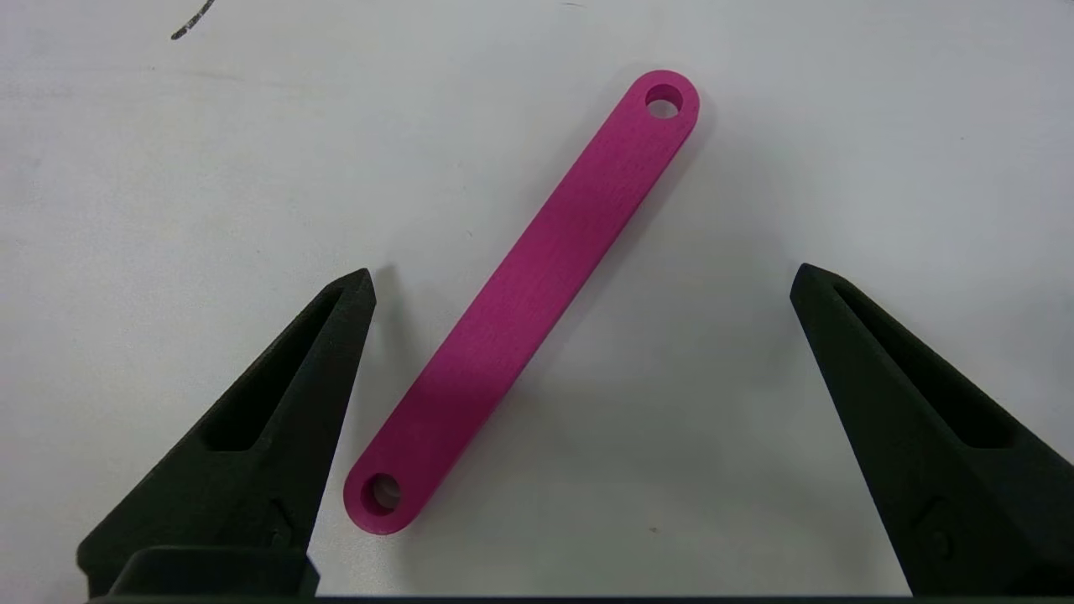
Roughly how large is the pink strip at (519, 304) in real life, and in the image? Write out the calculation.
Actual size ≈ 12.8 cm
Opposite edges: (359, 526), (684, 77)
Size in the image = √((684 − 359)² + (526 − 77)²) = 554 px
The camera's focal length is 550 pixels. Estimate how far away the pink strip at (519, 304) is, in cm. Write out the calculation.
Distance from the camera = focal length × actual size / size in the image = 550 × 12.8 / 554 = 12.7 cm
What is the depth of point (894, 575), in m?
0.120
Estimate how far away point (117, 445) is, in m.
0.132
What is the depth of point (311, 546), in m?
0.126
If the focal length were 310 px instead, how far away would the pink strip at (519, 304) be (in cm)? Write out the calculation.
Distance from the camera = focal length × actual size / size in the image = 310 × 12.8 / 554 = 7.2 cm
